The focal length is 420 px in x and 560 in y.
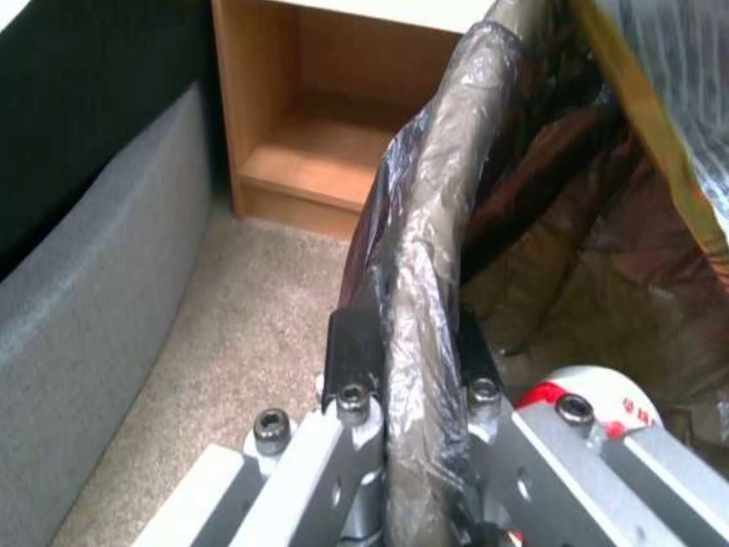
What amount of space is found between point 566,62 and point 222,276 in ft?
1.822

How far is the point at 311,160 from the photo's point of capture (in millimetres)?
724

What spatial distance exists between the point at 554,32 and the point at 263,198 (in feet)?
1.953

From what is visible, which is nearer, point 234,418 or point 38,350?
point 38,350

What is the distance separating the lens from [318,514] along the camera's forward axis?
0.261 ft

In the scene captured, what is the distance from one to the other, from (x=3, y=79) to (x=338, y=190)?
1.422 feet

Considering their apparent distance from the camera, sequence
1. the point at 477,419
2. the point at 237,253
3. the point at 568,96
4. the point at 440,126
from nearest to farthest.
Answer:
the point at 477,419 < the point at 440,126 < the point at 568,96 < the point at 237,253

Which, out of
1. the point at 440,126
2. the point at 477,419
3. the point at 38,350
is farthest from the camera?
the point at 38,350

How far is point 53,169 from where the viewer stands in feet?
1.285

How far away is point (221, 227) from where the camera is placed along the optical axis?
27.60 inches

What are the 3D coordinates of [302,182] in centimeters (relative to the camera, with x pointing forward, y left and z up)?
(68.7, 10.2, 11.1)

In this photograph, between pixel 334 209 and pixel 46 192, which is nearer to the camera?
pixel 46 192

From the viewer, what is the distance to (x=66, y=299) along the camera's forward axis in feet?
1.216

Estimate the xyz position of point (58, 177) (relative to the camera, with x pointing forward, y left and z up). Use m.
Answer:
(0.401, 0.299, 0.070)

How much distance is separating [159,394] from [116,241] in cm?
15.4

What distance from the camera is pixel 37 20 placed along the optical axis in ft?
1.116

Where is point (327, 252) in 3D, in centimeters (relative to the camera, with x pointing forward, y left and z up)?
(68.9, 6.1, 2.6)

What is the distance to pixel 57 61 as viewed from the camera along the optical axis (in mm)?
367

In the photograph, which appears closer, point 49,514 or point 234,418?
point 49,514

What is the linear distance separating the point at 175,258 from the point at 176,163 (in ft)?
0.320

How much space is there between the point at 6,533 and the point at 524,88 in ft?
1.468

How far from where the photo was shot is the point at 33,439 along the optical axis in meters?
0.351

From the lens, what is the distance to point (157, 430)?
0.475 metres
